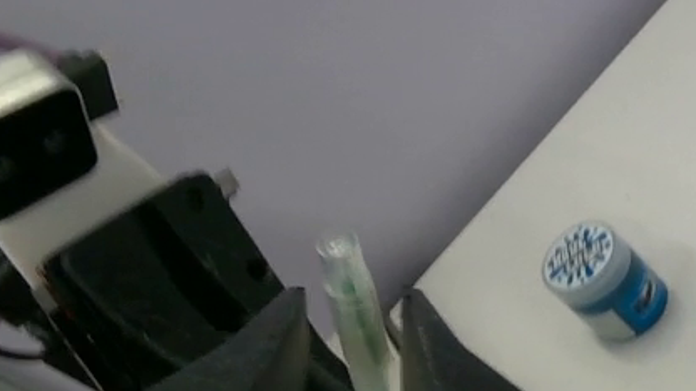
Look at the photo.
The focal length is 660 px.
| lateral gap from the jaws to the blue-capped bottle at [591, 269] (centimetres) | right 15 |
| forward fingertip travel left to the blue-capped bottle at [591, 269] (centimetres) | 19 |
